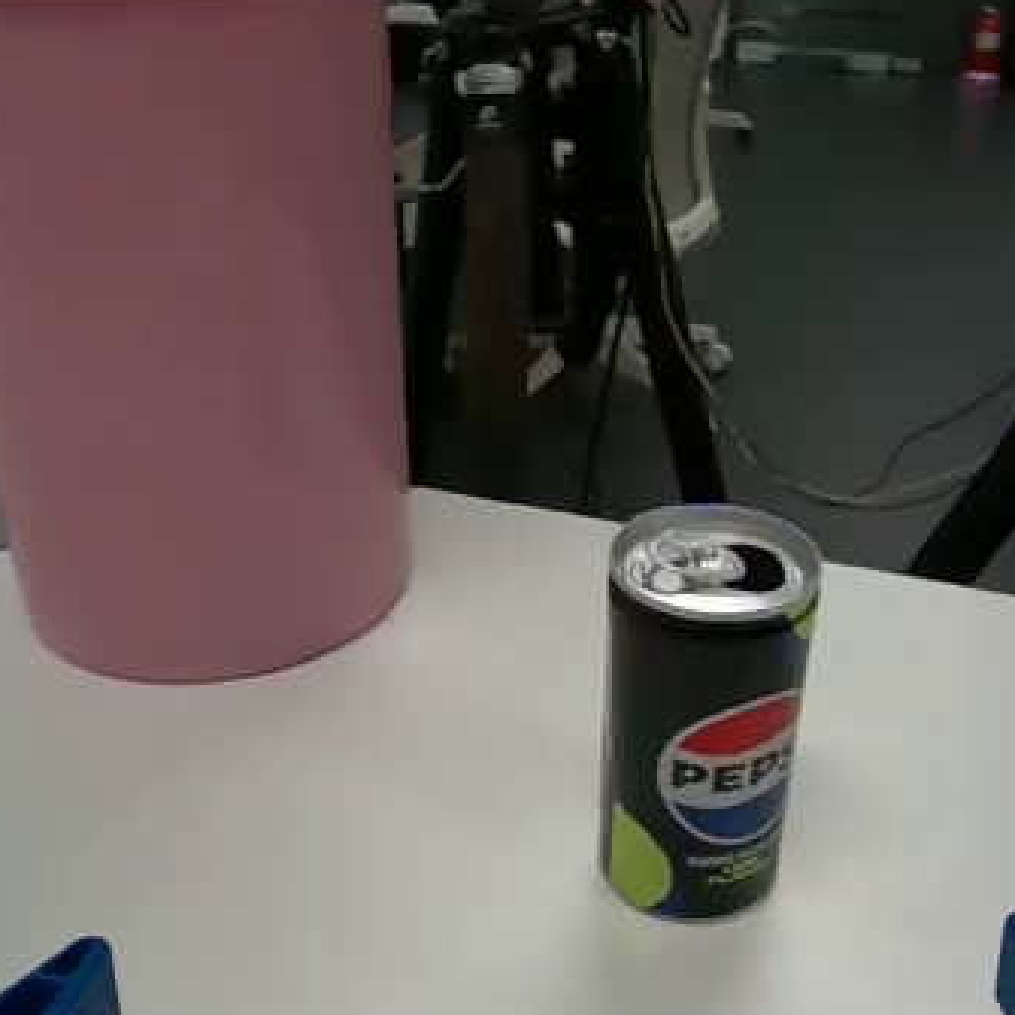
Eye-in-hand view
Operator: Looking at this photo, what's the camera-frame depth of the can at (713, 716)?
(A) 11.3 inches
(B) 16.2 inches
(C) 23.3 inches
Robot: A
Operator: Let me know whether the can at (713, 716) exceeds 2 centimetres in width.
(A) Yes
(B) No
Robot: A
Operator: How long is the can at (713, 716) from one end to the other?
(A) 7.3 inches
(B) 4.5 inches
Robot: B
